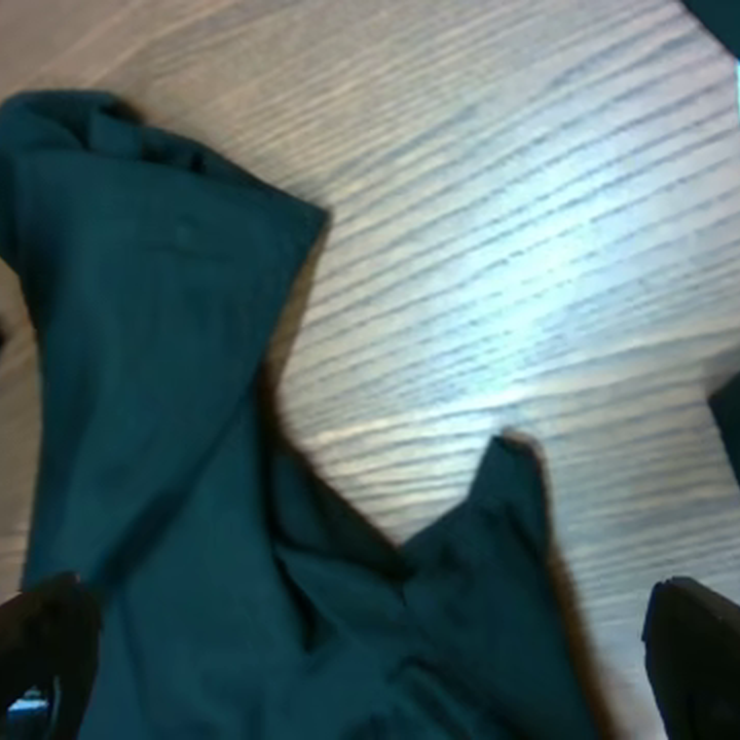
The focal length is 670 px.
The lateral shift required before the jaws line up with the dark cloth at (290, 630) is 1.6 inches to the left.
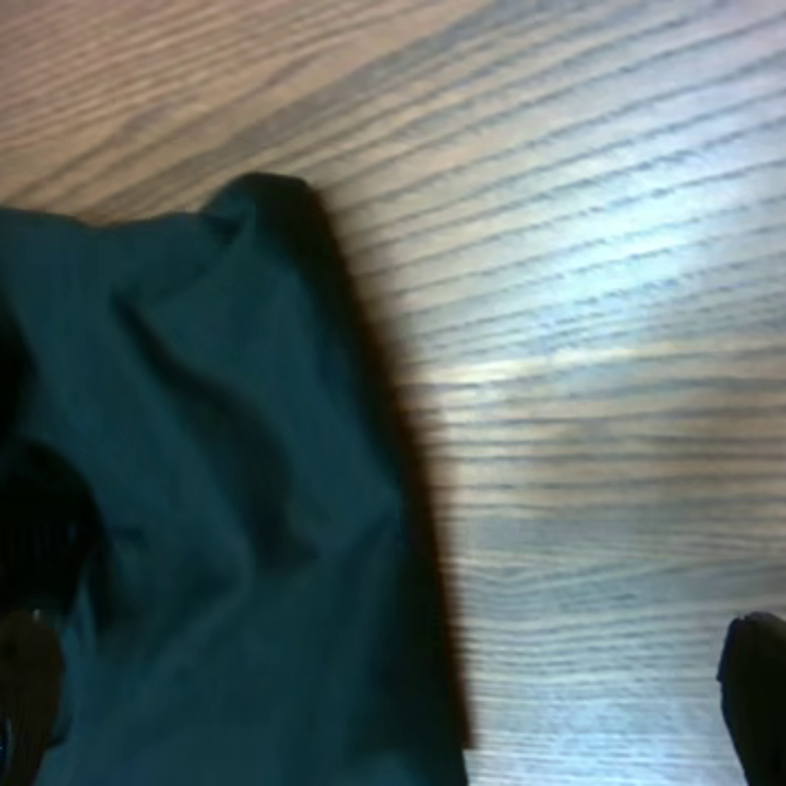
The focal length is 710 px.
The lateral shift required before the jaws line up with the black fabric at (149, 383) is 3.8 inches to the left.
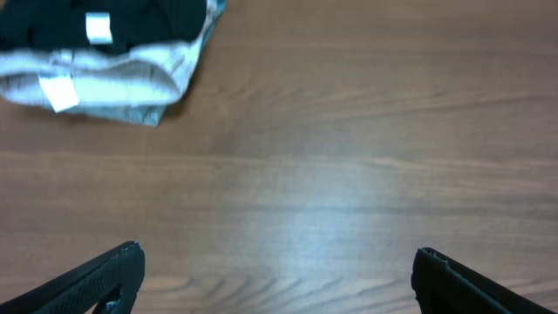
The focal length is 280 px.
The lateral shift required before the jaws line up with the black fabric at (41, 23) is 11.8 inches to the left.
